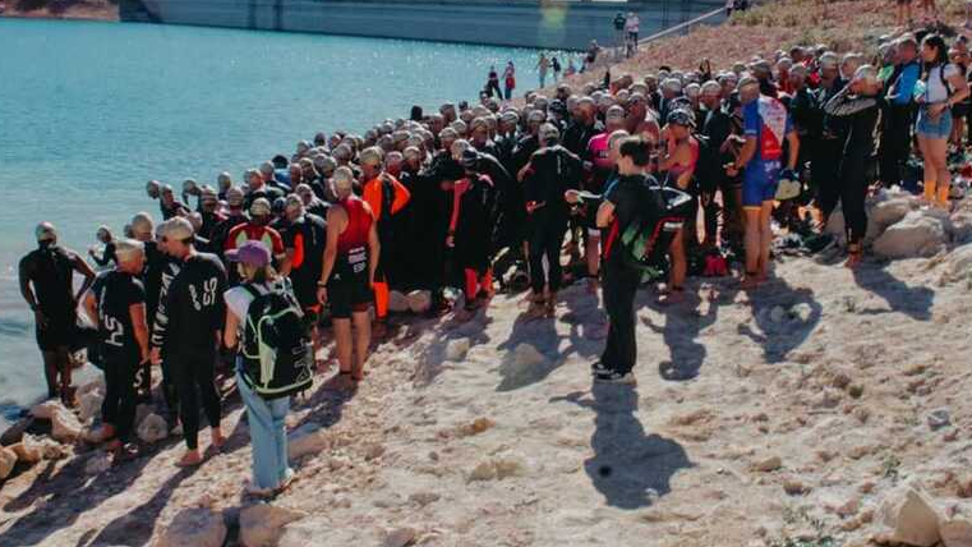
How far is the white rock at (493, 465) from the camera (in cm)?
591.0
